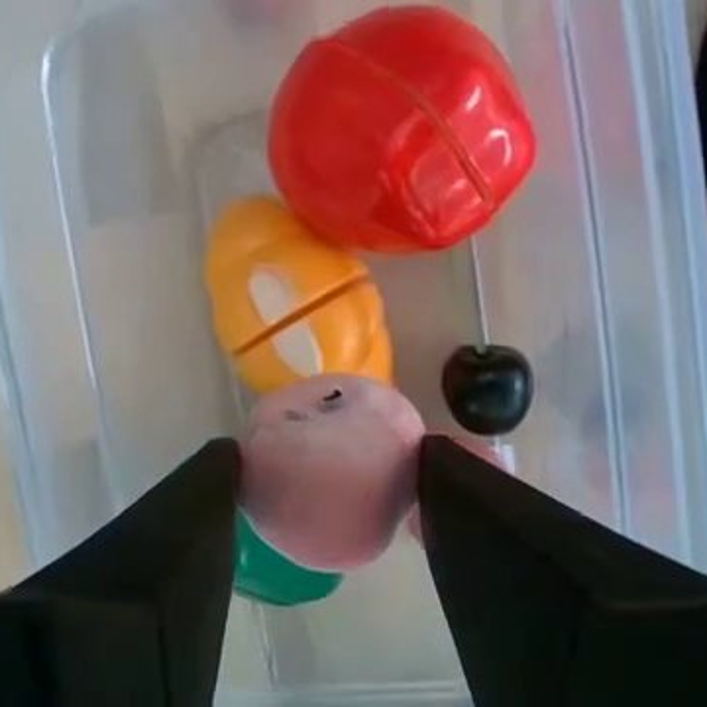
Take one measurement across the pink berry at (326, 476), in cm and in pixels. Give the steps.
Real size ≈ 3.2 cm
Endpoints: (313, 566), (341, 375)
Size in pixels = √((341 - 313)² + (566 - 375)²) = 193 px
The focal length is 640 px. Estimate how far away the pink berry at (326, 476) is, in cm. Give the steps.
Distance = focal length · real size / size in pixels = 640 · 3.2 / 193 = 10.6 cm
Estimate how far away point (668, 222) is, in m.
0.18
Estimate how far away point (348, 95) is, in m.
0.14
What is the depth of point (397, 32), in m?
0.13
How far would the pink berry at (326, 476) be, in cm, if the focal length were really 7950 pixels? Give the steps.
Distance = focal length · real size / size in pixels = 7950 · 3.2 / 193 = 131.8 cm
